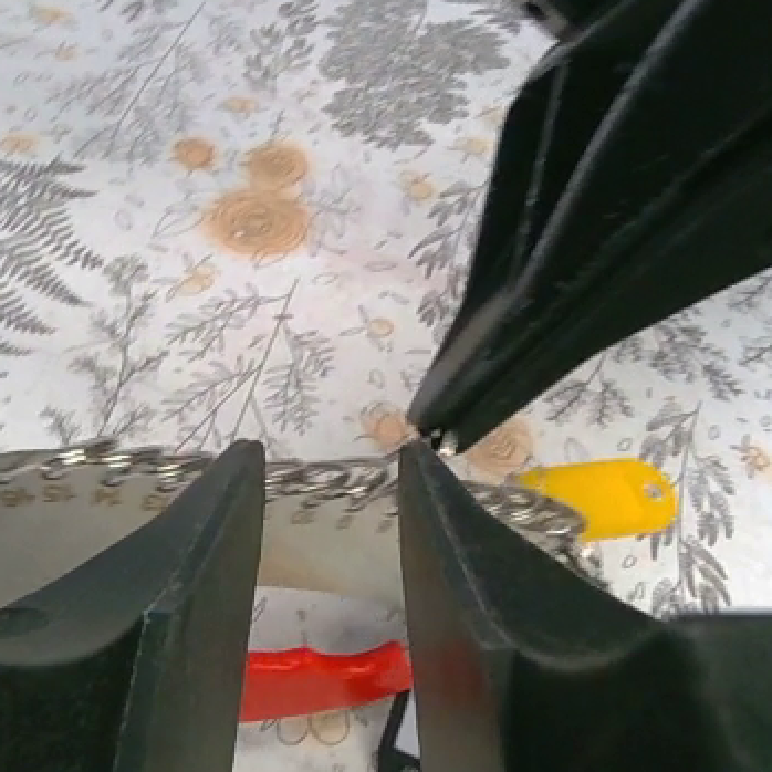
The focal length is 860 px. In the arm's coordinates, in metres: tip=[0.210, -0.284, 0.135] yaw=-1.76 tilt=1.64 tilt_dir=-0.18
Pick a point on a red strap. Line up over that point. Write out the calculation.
Red strap: at (290, 682)
Spot straight below the gripper: (297, 679)
Gap right in the picture ~ -0.001 m
Gap up in the picture ~ -0.001 m
Picture right, in the arm's axes = (cos(yaw), sin(yaw)) = (cos(-1.76), sin(-1.76)) = (-0.188, -0.982)
Picture up, in the arm's axes = (-sin(yaw), cos(yaw)) = (0.982, -0.188)
Move = gap right * picture right + gap up * picture up = -0.001 * (-0.188, -0.982) + (-0.001) * (0.982, -0.188) = (-0.001, 0.001) m
Target = tip + move = (0.210, -0.284) + (-0.001, 0.001) = (0.209, -0.283) m
Distance to move = sqrt((-0.001)**2 + 0.001**2) = 0.001 m
Lined up to begin with (within 0.02 m)? 0.001 < 0.02, so yes
